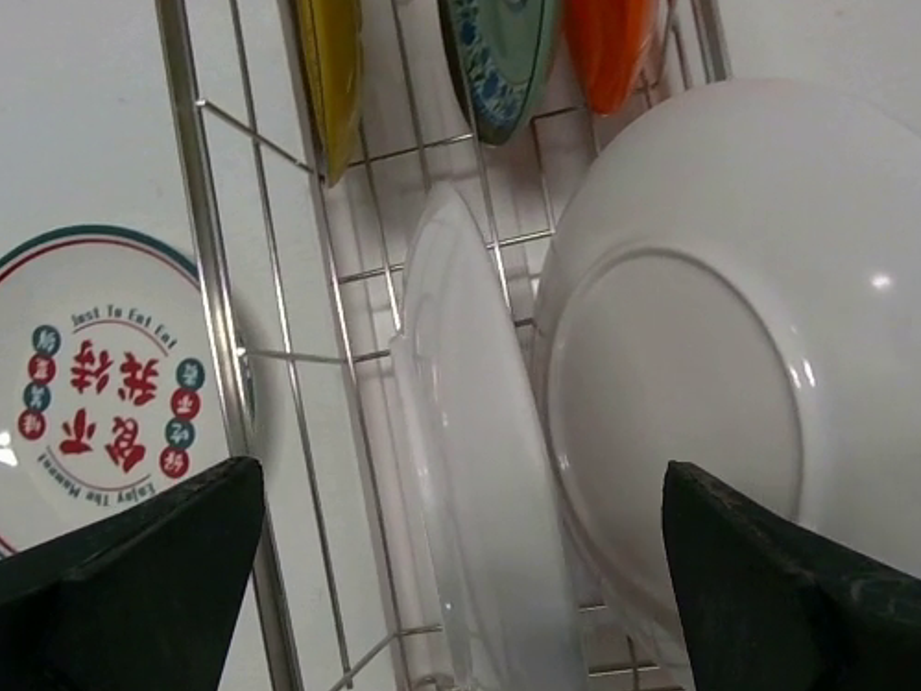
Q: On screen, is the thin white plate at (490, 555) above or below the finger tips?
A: Below
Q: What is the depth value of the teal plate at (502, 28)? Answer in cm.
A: 30.0 cm
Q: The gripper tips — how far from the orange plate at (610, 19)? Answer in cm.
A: 15.9 cm
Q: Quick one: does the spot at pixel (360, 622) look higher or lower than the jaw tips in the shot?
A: Lower
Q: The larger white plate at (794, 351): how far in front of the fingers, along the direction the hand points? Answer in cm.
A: 3.6 cm
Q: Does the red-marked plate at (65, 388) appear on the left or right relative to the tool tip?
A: Left
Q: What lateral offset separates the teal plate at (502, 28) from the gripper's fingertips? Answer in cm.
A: 1.1 cm to the right
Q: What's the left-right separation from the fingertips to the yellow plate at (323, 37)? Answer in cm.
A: 4.6 cm to the left
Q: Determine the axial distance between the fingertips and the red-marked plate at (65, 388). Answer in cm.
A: 18.1 cm
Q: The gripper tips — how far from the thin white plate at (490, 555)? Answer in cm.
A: 2.1 cm
